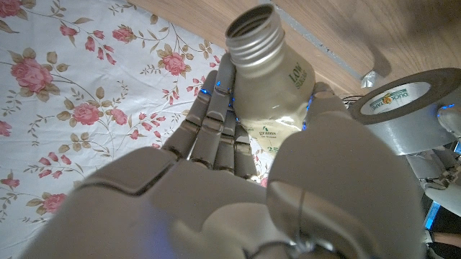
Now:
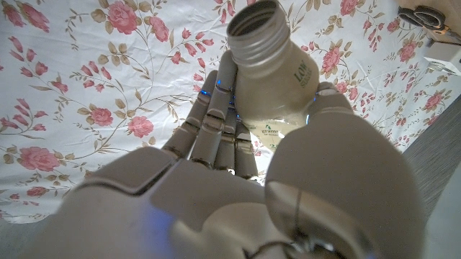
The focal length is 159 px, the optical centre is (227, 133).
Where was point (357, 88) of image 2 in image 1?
hidden
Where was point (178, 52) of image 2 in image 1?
[136, 130]
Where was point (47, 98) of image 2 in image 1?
out of view
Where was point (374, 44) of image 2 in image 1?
hidden
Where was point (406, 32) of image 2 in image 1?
hidden
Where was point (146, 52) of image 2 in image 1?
[107, 135]
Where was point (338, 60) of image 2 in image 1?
hidden
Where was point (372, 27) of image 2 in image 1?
hidden
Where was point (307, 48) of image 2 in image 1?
hidden
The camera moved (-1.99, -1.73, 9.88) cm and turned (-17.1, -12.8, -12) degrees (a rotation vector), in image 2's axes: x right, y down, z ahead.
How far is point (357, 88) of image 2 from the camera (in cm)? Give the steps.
Match in image 1: hidden, so can't triangulate
Estimated depth ≈ 52.3 cm
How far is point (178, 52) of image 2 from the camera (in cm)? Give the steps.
Match in image 1: (136, 130)
Lens distortion: small, but non-square pixels can throw off triangulation
Estimated depth ≈ 35.2 cm
